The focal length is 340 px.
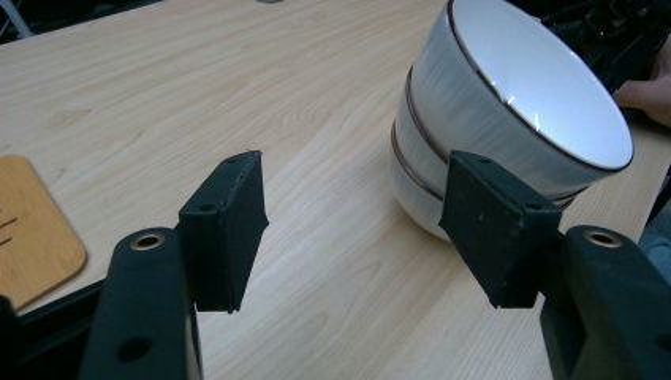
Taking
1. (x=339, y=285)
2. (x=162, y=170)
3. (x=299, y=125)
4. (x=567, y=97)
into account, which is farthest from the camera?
(x=299, y=125)

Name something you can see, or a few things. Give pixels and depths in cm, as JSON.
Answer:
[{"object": "bowls", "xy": [508, 119], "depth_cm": 13.9}]

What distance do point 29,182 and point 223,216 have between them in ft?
0.902

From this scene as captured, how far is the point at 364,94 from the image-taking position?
35.5 centimetres

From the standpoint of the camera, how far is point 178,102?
13.15 inches

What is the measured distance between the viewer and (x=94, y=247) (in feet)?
0.746

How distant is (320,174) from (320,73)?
15.1 centimetres

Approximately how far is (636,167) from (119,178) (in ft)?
1.463

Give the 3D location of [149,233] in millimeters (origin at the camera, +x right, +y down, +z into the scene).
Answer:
(-41, 9, 75)

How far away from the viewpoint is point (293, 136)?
308 millimetres

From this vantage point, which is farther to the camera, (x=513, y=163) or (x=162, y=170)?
(x=162, y=170)

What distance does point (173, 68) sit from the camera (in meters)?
0.372

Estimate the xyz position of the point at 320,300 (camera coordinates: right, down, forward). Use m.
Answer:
(-0.009, 0.067, 0.211)

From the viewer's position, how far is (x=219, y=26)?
1.452 ft

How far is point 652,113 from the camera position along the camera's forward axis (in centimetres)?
32.0

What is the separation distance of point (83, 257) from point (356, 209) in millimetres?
184

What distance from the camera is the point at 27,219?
0.772ft
